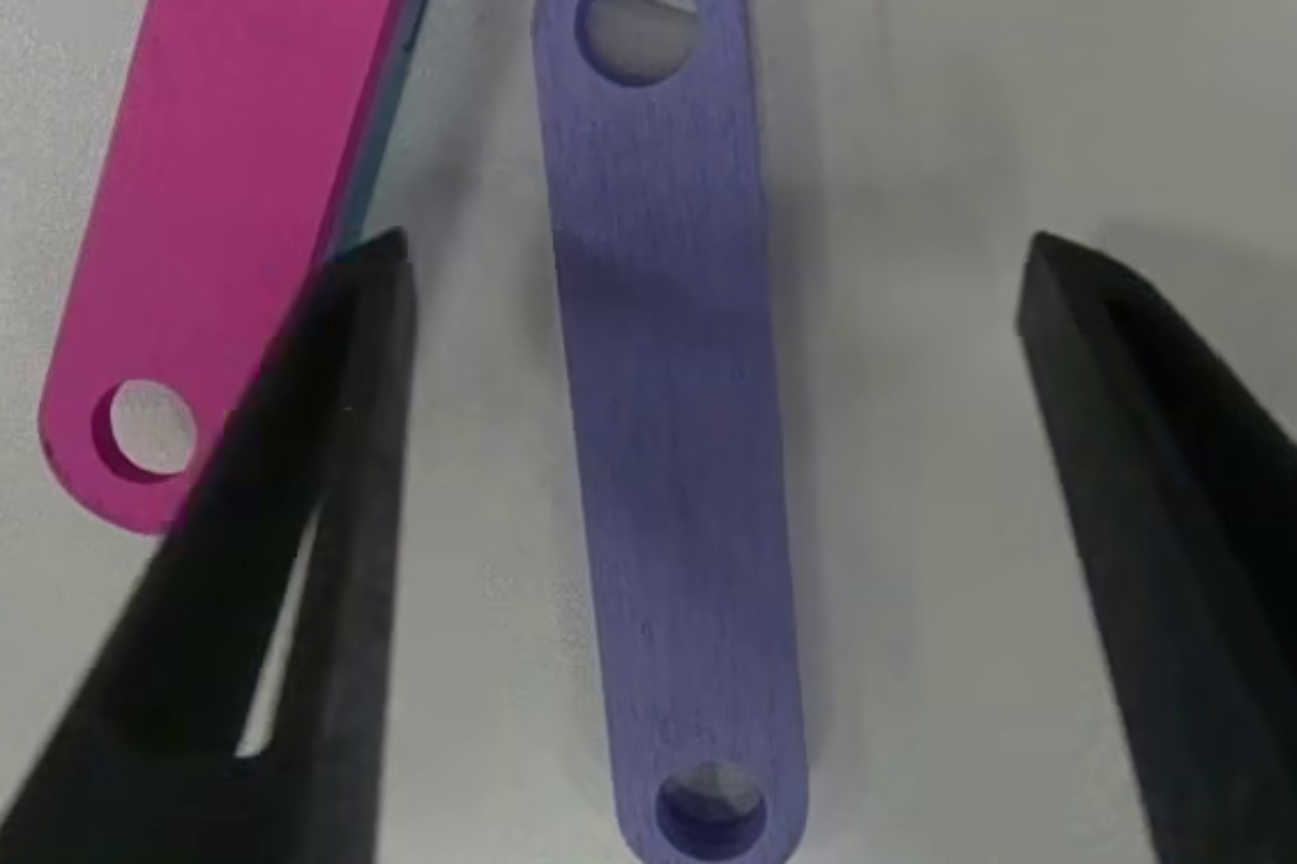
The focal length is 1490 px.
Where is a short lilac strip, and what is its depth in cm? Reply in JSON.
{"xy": [673, 415], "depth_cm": 13.4}
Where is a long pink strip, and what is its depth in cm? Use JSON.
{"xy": [296, 24], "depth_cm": 12.3}
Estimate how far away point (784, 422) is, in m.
0.137
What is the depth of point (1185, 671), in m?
0.086
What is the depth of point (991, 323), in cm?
13.4
